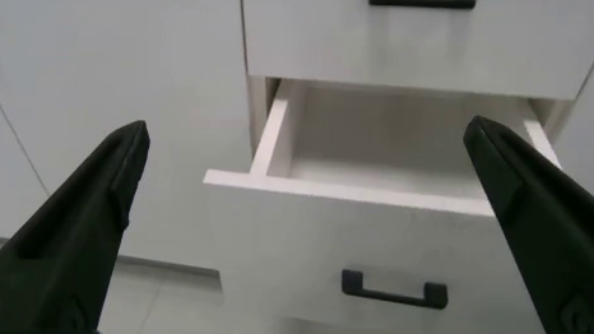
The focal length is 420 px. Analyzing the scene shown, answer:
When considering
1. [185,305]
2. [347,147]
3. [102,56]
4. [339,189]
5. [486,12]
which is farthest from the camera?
[185,305]

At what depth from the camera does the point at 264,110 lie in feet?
1.78

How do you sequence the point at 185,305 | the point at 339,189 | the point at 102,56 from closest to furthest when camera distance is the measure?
the point at 339,189
the point at 102,56
the point at 185,305

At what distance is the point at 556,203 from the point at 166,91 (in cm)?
50.2

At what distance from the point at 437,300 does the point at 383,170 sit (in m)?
0.25

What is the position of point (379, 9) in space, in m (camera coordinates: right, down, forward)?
(0.084, -0.161, 0.430)

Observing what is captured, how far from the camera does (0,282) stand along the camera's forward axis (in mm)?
72

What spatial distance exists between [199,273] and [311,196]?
22.18 inches

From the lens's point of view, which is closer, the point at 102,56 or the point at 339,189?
the point at 339,189

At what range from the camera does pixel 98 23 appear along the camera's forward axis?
0.48 m

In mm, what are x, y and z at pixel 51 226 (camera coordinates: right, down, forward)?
(-52, 13, 87)

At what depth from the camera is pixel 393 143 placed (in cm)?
67.1

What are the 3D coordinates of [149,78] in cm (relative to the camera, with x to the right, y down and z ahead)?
(-18.7, -11.2, 52.3)

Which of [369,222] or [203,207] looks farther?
[203,207]

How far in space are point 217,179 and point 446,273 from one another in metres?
0.23

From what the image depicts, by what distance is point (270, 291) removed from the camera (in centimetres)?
47.3

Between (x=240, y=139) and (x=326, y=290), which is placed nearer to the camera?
(x=326, y=290)

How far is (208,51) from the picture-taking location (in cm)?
48.7

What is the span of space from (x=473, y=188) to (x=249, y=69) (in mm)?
357

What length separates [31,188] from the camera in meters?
0.71

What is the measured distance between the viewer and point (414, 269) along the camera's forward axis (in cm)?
41.0

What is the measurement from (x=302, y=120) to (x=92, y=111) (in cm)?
31.4

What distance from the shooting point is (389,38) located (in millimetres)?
450
